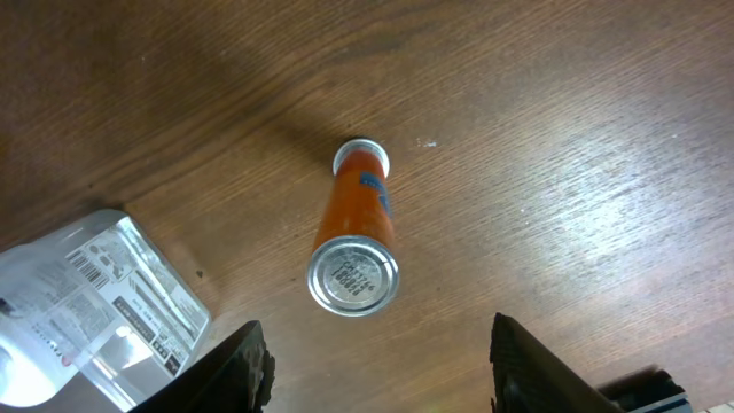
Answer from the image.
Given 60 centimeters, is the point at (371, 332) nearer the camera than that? Yes
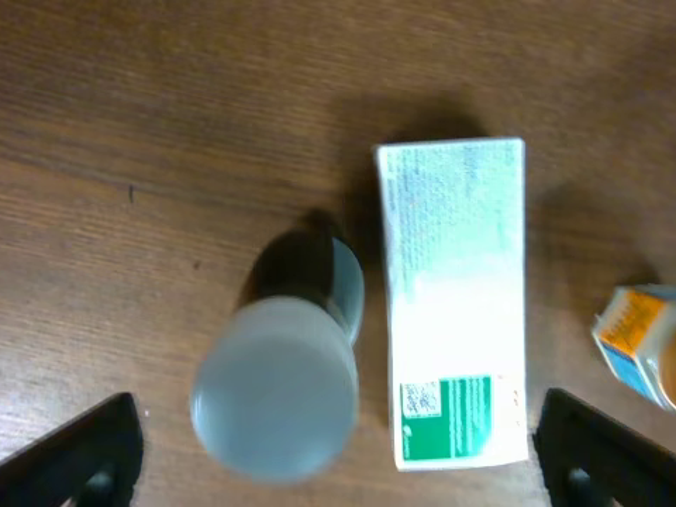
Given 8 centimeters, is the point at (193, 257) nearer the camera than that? No
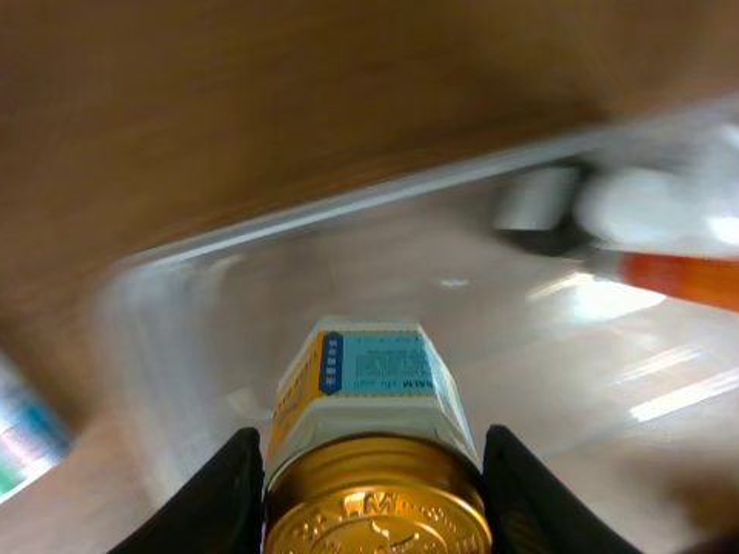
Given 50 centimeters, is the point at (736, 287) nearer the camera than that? Yes
